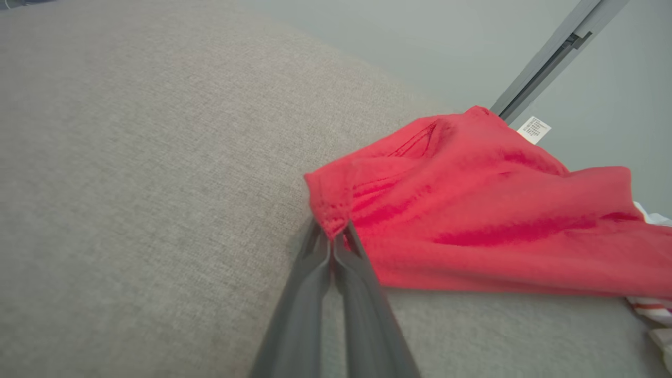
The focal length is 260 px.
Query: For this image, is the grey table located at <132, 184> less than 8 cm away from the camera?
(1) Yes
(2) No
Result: 2
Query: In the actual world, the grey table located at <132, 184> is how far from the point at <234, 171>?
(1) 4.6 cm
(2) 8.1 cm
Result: 1
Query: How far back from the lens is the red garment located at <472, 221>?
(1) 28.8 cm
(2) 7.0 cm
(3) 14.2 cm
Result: 3
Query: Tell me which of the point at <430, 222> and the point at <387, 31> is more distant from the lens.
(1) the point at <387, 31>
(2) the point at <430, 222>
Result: 1
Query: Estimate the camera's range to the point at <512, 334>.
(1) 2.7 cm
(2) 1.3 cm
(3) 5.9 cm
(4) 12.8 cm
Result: 4
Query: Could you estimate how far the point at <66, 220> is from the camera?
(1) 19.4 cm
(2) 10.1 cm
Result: 2
